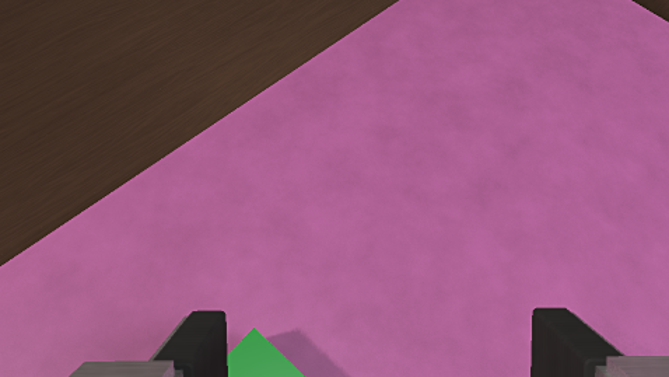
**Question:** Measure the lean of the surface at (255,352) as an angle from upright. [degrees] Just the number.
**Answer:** 90

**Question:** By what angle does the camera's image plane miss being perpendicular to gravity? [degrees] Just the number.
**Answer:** 29

